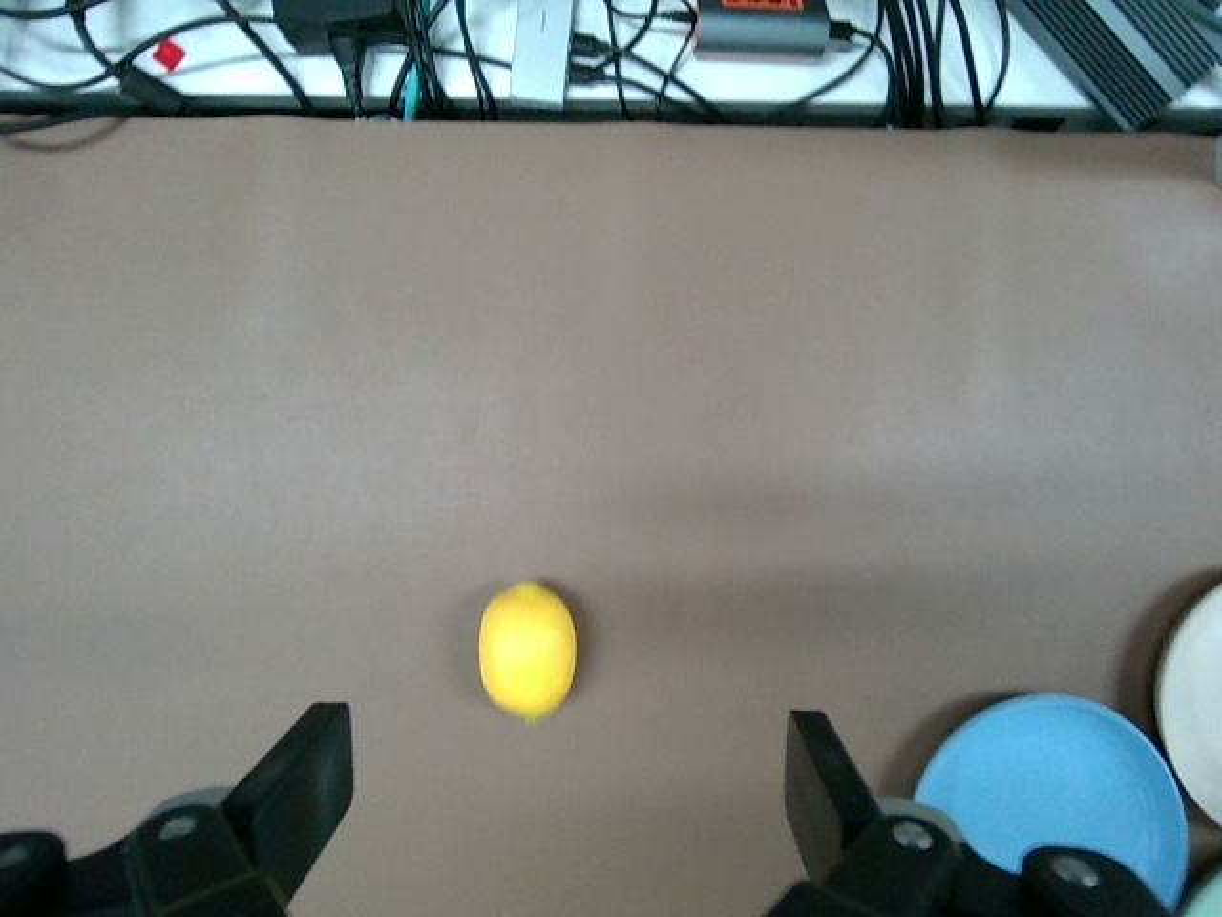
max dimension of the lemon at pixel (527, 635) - 87 millimetres
